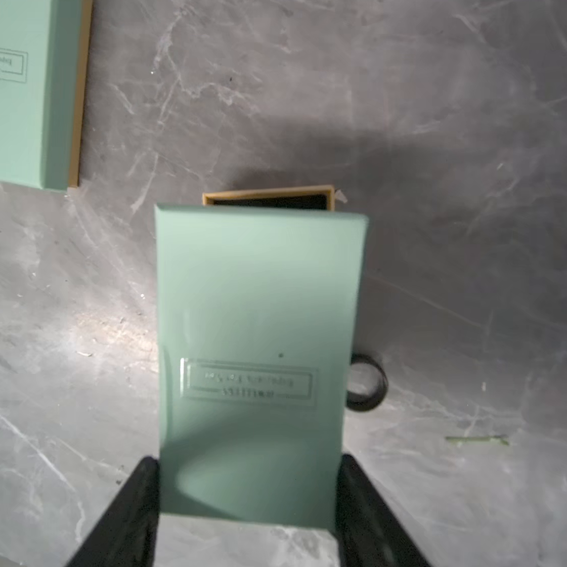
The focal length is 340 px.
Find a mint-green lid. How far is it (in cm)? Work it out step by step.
Position in the image: (257, 327)
Endpoints: (228, 520), (261, 208)
Size in the image = sqrt((261 - 228)**2 + (520 - 208)**2) = 314 px
Physical size ~ 7.5 cm
Depth = focal length * physical size / size in the image = 340 * 7.5 / 314 = 8.1 cm
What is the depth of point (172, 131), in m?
0.149
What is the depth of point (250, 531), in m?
0.171
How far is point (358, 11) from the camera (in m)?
0.134
